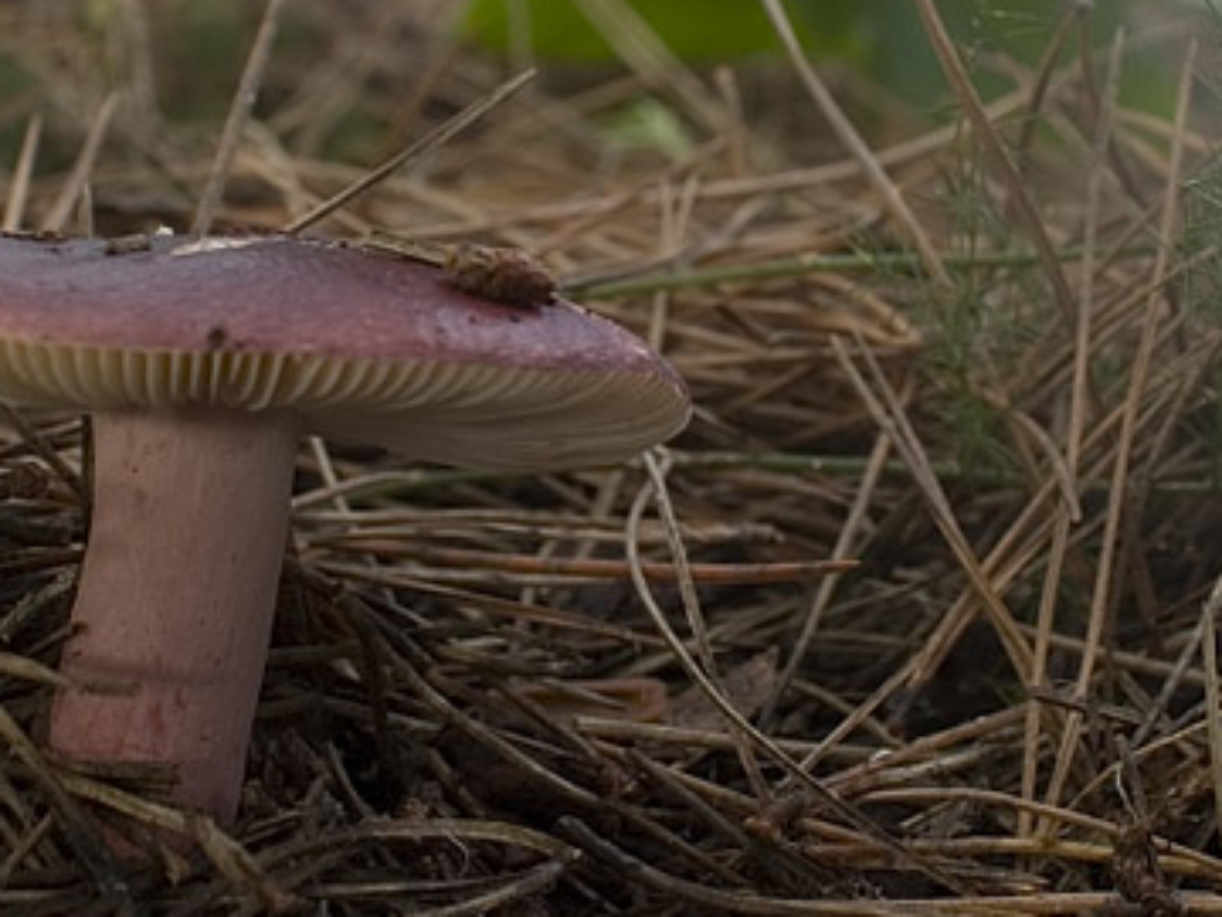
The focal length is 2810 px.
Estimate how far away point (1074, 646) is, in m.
0.303
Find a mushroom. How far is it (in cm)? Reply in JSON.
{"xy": [215, 426], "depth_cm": 27.0}
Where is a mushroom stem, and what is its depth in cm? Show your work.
Pixel: (178, 596)
Edges: (181, 799), (205, 412)
Size in pixels = √((205 - 181)² + (799 - 412)²) = 388 px
Physical size ≈ 3.7 cm
Distance from the camera = focal length × physical size / size in pixels = 2810 × 3.7 / 388 = 26.8 cm
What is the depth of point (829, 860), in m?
0.277
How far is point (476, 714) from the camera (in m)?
0.290
